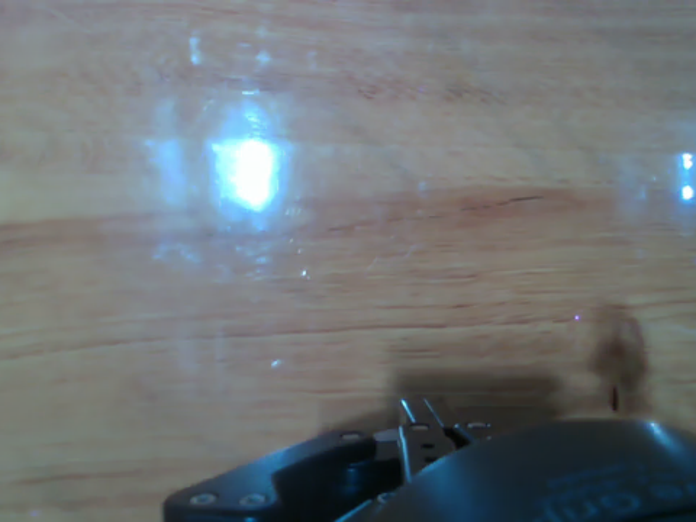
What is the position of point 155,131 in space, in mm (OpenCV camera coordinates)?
(-114, -77, 386)

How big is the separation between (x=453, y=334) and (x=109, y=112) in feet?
0.80

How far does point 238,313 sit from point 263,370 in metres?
0.04

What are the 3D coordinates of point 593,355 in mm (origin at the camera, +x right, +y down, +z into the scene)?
(147, 57, 401)

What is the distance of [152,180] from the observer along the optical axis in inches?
15.19

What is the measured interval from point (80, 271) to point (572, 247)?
293 mm

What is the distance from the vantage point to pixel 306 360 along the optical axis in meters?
0.39

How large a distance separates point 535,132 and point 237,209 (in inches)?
7.25

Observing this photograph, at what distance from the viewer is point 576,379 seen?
0.40m

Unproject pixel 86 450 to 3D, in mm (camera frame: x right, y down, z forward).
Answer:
(-156, 113, 384)

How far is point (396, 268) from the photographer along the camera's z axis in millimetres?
394

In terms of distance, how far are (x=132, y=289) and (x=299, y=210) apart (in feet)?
0.36

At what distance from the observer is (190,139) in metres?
0.39

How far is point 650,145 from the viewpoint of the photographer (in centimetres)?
40.2

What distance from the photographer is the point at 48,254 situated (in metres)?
0.38

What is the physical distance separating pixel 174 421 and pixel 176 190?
0.14 metres

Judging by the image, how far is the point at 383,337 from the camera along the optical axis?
1.293 feet

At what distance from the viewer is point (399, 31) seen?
39.4 centimetres
